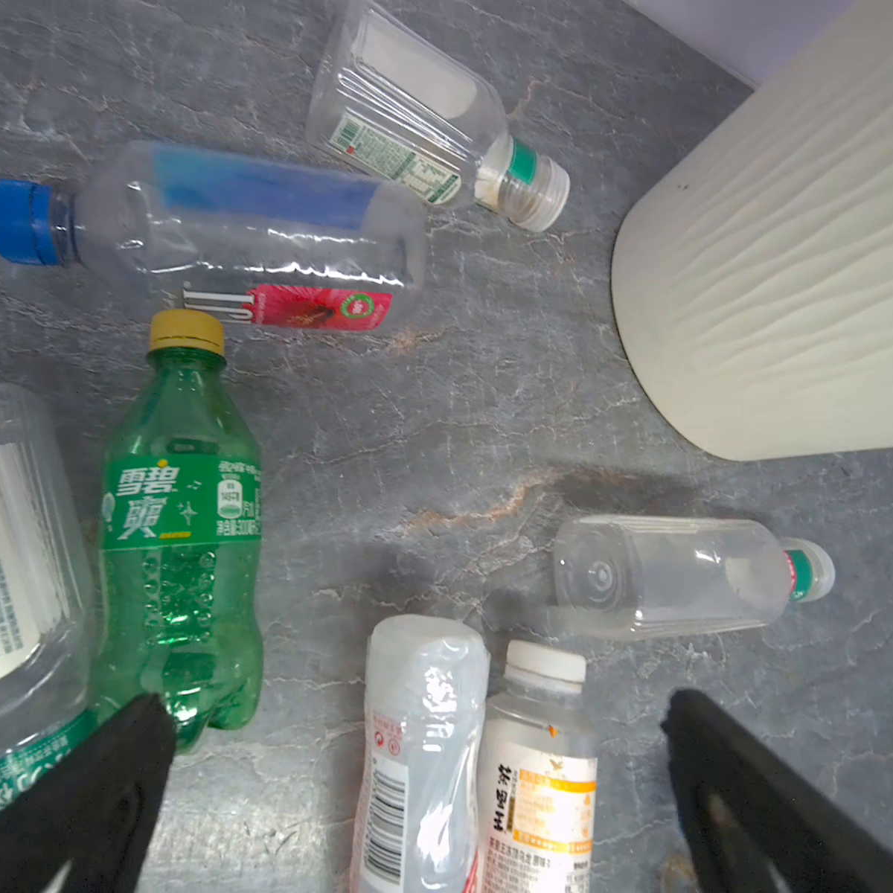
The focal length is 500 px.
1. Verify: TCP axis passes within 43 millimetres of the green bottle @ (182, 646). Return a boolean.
false
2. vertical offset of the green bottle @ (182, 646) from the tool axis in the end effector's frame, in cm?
The up/down offset of the green bottle @ (182, 646) from the tool axis, in the gripper's own frame, is 5.8 centimetres down.
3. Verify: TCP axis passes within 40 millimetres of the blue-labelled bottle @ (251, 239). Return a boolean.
false
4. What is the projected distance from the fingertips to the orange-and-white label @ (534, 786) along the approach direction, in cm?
The orange-and-white label @ (534, 786) is 7.6 centimetres ahead.
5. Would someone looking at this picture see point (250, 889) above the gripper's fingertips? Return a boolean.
False.
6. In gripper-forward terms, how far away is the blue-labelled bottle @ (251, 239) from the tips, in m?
Roughly 0.164 metres ahead of the tips.
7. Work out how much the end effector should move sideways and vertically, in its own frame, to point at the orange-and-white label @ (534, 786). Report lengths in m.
The gripper should go 0.060 metres to the right and 0.145 metres down.
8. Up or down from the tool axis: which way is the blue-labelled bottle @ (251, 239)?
In the gripper frame, the vertical direction toward the blue-labelled bottle @ (251, 239) is up.
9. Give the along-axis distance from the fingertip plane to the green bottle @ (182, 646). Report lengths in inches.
The green bottle @ (182, 646) is 2.9 inches ahead.
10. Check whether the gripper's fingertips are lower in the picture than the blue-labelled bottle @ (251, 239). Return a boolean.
True.
